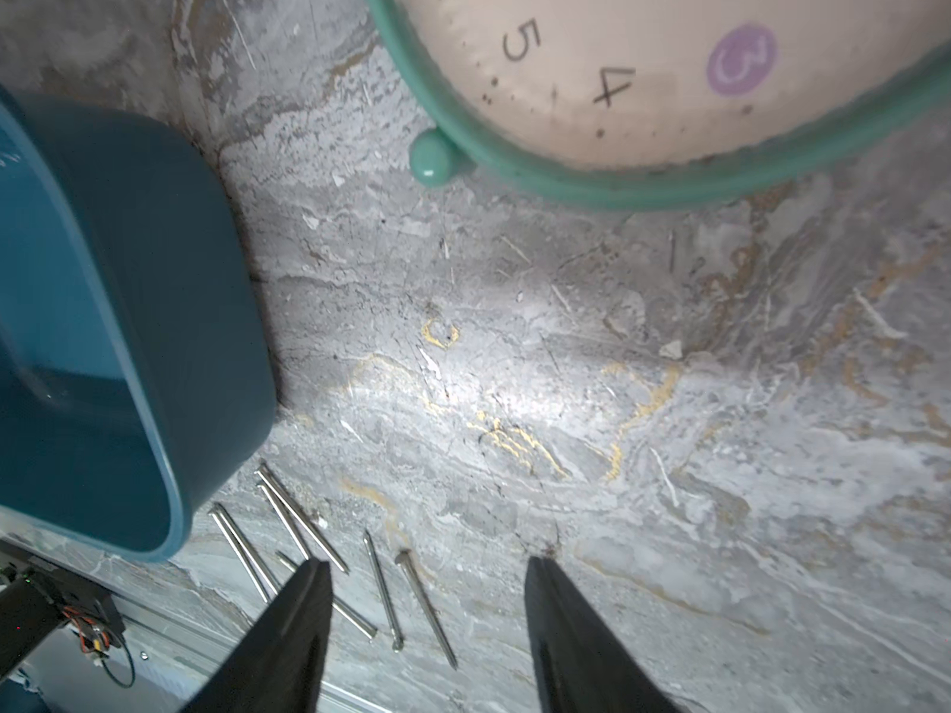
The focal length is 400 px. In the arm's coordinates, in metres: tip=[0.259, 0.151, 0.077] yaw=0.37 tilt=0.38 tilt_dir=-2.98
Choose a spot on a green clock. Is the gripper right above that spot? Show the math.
Green clock: at (635, 105)
Going straight down, the gripper lands at: (506, 427)
Error right in the picture: about 0.027 m
Error up in the picture: about 0.096 m
Picture right, in the arm's axes = (cos(yaw), sin(yaw)) = (cos(0.37), sin(0.37)) = (0.932, 0.362)
Picture up, in the arm's axes = (-sin(yaw), cos(yaw)) = (-0.362, 0.932)
Move = error right * picture right + error up * picture up = 0.027 * (0.932, 0.362) + 0.096 * (-0.362, 0.932) = (-0.010, 0.099) m
Goal = tip + move = (0.259, 0.151) + (-0.010, 0.099) = (0.249, 0.250) m
Distance to move = sqrt((-0.010)^2 + 0.099^2) = 0.100 m
Lined up (within 0.02 m)? 0.100 >= 0.02, so no
